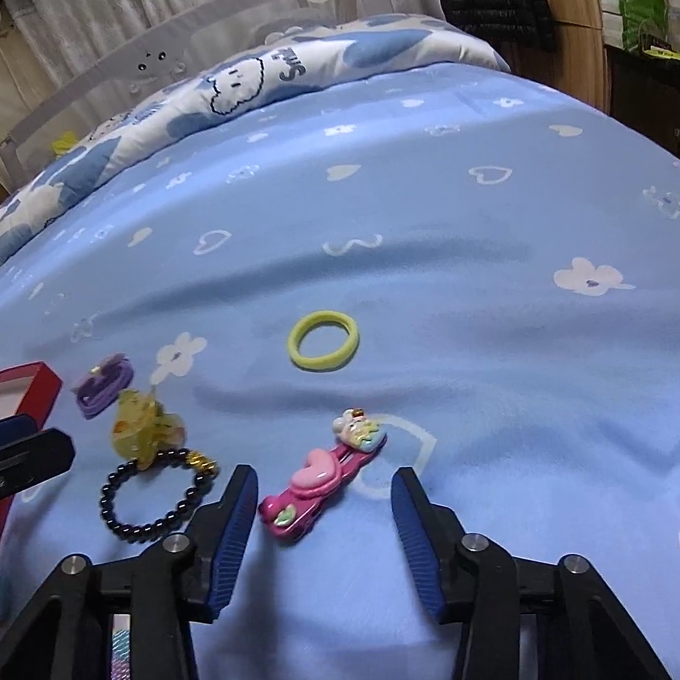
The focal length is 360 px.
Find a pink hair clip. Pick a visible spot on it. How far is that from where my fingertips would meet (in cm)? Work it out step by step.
Where the fingertips would meet: at (323, 480), depth ≈ 12.9 cm
Pink hair clip: at (289, 515), depth ≈ 12.3 cm
Forward = object depth - fingertip depth = 12.3 - 12.9 = -0.6 cm
Right of the fingertips ≈ -1.2 cm
Down from the fingertips ≈ 1.1 cm
Straight-line distance = √(forward² + right² + down²) = √((-0.6)² + (-1.2)² + 1.1²) = 1.7 cm
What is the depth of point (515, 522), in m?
0.10
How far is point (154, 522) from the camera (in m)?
0.15
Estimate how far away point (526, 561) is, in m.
0.07
